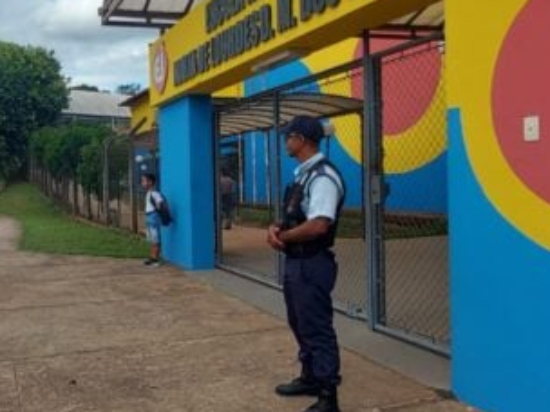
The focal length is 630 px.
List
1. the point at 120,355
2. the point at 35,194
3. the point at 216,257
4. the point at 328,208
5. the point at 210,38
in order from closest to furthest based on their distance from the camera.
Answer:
1. the point at 328,208
2. the point at 120,355
3. the point at 210,38
4. the point at 216,257
5. the point at 35,194

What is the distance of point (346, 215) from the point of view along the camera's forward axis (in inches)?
642

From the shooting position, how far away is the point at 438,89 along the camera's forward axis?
519 inches

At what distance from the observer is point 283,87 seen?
289 inches

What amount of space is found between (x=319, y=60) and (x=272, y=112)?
843 cm

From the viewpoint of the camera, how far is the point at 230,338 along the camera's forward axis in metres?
5.79

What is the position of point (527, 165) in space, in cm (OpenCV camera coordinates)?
(137, -24, 395)

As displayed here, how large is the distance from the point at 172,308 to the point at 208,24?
150 inches

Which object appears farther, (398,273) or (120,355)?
(398,273)

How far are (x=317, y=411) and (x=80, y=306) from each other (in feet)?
12.8

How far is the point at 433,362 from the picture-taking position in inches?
206

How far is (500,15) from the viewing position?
4008 mm

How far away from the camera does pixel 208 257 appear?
9731mm

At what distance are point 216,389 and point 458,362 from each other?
159 centimetres

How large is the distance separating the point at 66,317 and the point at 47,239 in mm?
7402

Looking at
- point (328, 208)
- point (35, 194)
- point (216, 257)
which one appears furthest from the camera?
point (35, 194)

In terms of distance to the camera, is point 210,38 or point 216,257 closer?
point 210,38

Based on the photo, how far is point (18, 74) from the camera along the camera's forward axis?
32570 mm

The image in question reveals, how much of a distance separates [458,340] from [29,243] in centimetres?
1058

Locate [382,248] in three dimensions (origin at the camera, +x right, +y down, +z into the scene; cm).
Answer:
(89, 37, 594)

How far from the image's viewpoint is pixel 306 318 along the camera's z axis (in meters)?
3.92

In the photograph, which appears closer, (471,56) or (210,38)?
(471,56)

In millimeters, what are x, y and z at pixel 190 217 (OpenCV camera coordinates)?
(-1331, 175, 9605)
